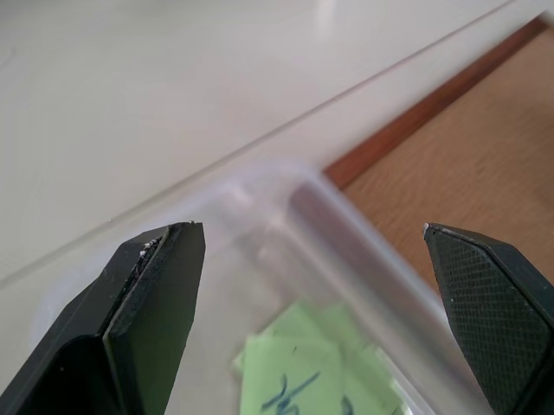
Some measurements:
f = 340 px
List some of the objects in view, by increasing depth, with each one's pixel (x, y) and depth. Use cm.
1. green sticky note: [281, 375], 17.3 cm
2. green sticky note: [298, 321], 18.6 cm
3. brown wooden board: [343, 171], 23.3 cm
4. brown wooden board: [485, 163], 26.2 cm

